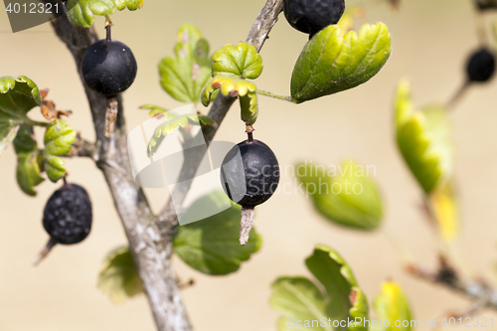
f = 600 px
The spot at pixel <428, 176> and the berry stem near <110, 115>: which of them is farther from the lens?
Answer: The spot at pixel <428, 176>
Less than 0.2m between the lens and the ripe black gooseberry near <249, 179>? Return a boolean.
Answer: True
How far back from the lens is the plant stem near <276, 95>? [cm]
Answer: 11.5cm
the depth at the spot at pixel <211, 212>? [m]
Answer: 0.153m
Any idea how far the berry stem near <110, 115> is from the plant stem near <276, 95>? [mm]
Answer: 38mm
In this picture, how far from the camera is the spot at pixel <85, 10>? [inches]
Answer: 4.5in
